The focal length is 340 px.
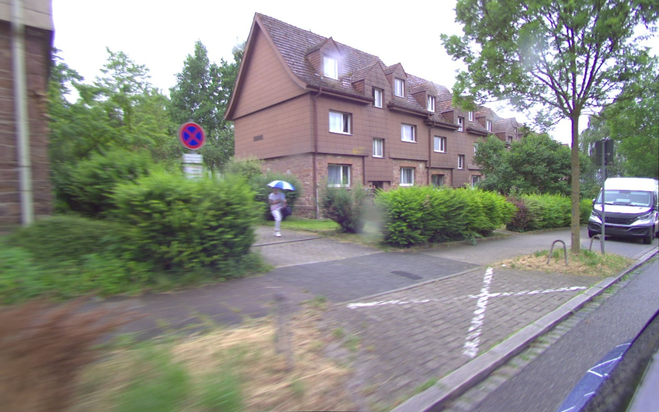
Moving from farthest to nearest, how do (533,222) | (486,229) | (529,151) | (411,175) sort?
1. (411,175)
2. (529,151)
3. (533,222)
4. (486,229)

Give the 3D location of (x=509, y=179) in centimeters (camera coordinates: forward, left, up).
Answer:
(2070, -1122, 132)

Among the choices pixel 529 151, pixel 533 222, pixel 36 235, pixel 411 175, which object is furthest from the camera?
pixel 411 175

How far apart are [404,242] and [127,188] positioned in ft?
21.9

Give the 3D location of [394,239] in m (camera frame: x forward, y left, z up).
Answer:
(9.21, -1.87, -0.98)

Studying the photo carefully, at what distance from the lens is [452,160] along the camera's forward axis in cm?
2494

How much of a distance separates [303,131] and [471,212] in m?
8.83

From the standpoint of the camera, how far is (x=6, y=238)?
5.34 metres

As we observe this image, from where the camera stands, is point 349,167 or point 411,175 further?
point 411,175

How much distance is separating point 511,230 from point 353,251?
384 inches

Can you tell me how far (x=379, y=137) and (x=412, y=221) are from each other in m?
11.5

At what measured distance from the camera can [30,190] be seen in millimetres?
5780

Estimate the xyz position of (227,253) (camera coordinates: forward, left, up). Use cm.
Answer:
(601, 173, -87)

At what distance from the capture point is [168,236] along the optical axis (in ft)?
17.6

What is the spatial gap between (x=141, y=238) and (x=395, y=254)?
5.49 meters

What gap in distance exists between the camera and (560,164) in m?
19.1

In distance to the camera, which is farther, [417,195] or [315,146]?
[315,146]

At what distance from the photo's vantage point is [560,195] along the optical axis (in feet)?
58.1

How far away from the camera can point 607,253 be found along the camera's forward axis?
9044mm

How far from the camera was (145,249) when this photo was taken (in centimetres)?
541

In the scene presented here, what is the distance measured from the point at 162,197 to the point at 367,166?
14645mm

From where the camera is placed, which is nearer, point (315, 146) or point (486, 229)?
point (486, 229)

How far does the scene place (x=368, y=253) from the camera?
8.26m
